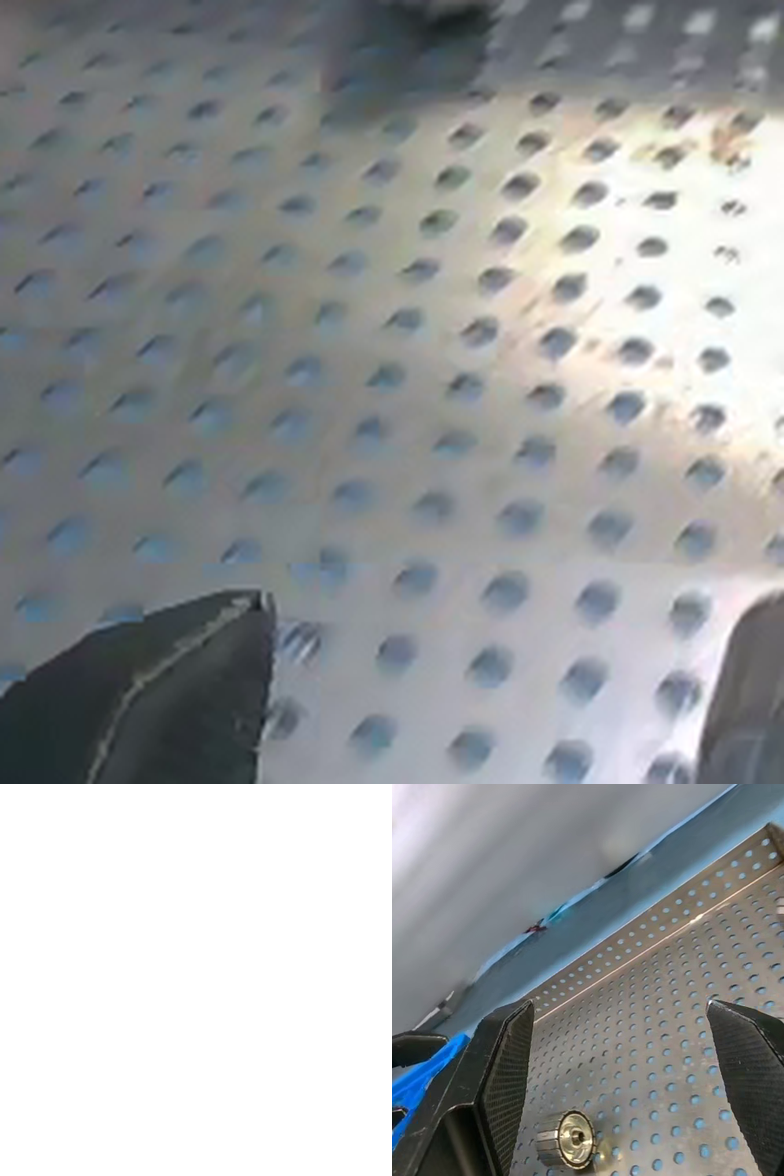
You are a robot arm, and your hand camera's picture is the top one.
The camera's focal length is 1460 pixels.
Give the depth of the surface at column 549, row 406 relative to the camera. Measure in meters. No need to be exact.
around 0.26 meters
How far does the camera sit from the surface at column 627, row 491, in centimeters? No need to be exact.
around 24 centimeters
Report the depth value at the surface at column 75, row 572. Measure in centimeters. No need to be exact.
around 24 centimeters
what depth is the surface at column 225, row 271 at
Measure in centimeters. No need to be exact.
around 29 centimeters
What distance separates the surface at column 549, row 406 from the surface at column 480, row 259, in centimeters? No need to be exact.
around 4 centimeters
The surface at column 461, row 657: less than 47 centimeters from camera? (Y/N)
Y
